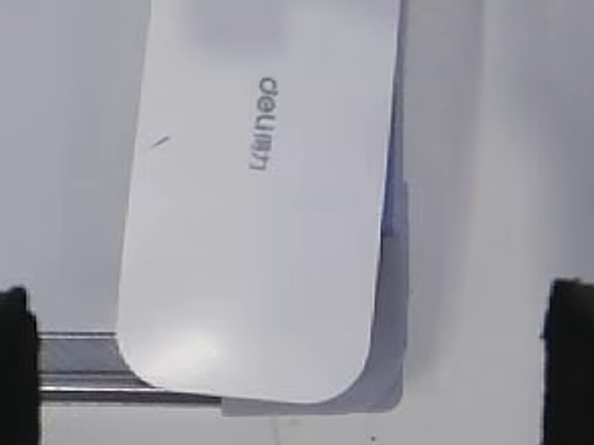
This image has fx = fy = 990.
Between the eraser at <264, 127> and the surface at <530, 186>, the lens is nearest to the eraser at <264, 127>.
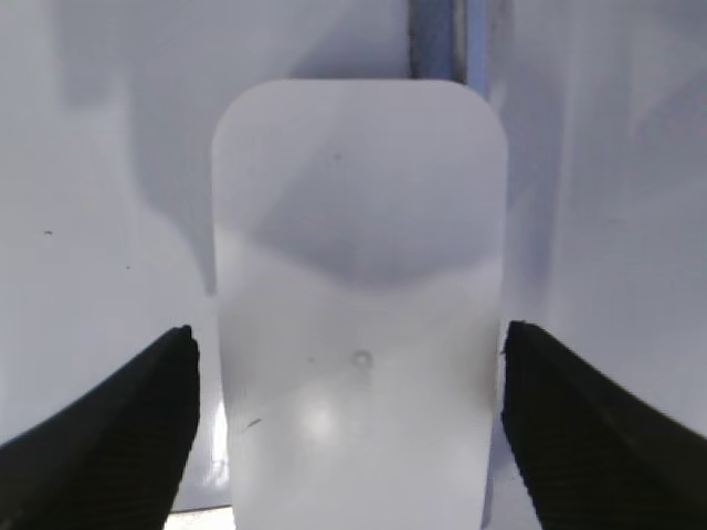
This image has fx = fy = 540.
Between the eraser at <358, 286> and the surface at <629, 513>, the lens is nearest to the surface at <629, 513>.
